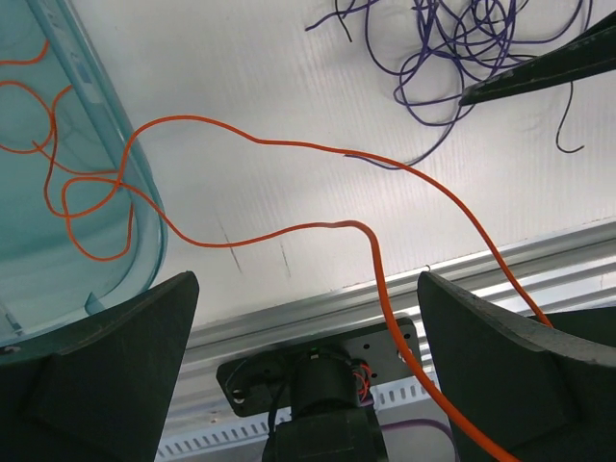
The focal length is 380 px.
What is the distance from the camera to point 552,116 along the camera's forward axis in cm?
28.9

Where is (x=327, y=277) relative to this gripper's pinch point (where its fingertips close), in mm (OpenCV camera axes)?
(17, 19, 190)

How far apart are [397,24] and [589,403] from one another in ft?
0.85

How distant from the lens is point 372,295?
0.35 meters

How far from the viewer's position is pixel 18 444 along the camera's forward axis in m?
0.06

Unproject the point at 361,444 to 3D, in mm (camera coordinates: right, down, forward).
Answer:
(34, 137, 249)

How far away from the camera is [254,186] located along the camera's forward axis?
0.30 metres

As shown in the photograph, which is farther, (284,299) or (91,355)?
(284,299)

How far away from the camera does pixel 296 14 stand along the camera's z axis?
0.25 m

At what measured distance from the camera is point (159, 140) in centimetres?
27.7

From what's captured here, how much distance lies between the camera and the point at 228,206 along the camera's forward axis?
0.30 metres

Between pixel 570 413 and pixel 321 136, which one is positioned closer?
pixel 570 413

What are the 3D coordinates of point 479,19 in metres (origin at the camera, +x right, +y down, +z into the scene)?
(0.116, -0.148, 0.255)

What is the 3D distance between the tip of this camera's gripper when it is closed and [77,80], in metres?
0.15

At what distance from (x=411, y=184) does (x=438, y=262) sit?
0.267ft

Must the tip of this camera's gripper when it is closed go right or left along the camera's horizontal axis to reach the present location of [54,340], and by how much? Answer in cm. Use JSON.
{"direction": "left", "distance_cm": 5.3}

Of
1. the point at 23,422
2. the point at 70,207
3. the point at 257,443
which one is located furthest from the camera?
the point at 257,443

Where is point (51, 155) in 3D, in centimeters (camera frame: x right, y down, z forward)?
(-19.1, -6.0, 27.5)

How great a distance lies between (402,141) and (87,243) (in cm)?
26.8

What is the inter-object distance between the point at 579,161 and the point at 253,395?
1.207ft

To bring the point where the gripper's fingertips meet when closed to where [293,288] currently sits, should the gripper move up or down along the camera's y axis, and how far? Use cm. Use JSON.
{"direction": "down", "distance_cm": 2.9}

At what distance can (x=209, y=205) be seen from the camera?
301mm

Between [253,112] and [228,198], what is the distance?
0.230 ft

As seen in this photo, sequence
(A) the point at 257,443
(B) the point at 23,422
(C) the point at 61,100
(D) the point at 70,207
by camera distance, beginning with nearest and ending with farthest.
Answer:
(B) the point at 23,422, (C) the point at 61,100, (D) the point at 70,207, (A) the point at 257,443

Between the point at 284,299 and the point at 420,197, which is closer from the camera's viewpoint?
the point at 420,197

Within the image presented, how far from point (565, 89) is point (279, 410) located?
39.0cm

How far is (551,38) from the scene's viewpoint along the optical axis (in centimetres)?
26.4
